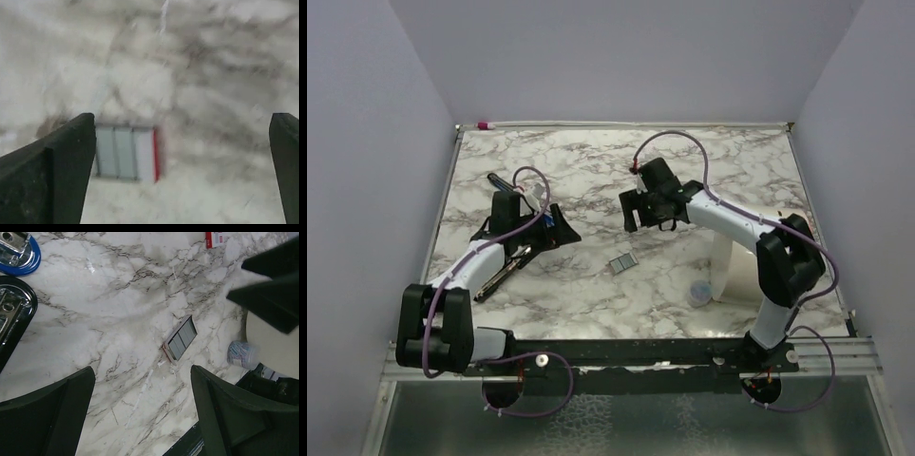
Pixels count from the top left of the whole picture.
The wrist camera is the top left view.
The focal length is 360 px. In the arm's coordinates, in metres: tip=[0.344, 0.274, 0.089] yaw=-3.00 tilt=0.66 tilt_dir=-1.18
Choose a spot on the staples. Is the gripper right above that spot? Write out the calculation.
Staples: pixel (125, 154)
Spot straight below the gripper: (208, 77)
Error right in the picture ~ -0.054 m
Error up in the picture ~ -0.054 m
Picture right, in the arm's axes = (cos(yaw), sin(yaw)) = (cos(-3.00), sin(-3.00)) = (-0.990, -0.141)
Picture up, in the arm's axes = (-sin(yaw), cos(yaw)) = (0.141, -0.990)
Move = error right * picture right + error up * picture up = -0.054 * (-0.990, -0.141) + (-0.054) * (0.141, -0.990) = (0.046, 0.061) m
New position = tip + move = (0.344, 0.274) + (0.046, 0.061) = (0.390, 0.335) m
Length of the move = sqrt(0.046**2 + 0.061**2) = 0.076 m
Lined up (within 0.02 m)? 0.076 >= 0.02, so no
